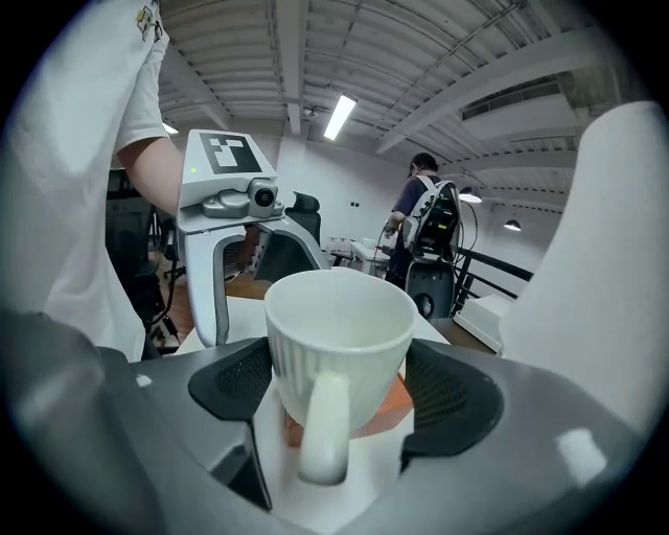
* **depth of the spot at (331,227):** 383 cm
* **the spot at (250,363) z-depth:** 6 cm
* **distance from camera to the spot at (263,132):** 275 cm
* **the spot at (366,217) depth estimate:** 386 cm
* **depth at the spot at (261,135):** 277 cm
